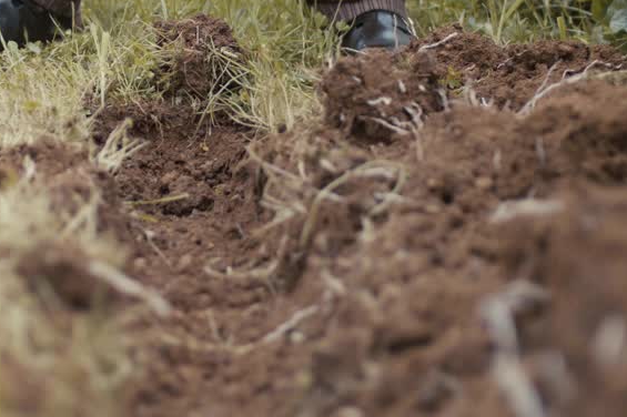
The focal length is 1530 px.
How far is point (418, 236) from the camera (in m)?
2.029
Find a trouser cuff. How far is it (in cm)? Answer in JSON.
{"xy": [364, 6], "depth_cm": 302.8}
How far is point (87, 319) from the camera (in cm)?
190.8
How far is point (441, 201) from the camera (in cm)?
211.3
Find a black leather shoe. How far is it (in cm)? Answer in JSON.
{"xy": [10, 19], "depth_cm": 302.0}
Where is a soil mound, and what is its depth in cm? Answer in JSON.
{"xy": [198, 59], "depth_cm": 285.5}
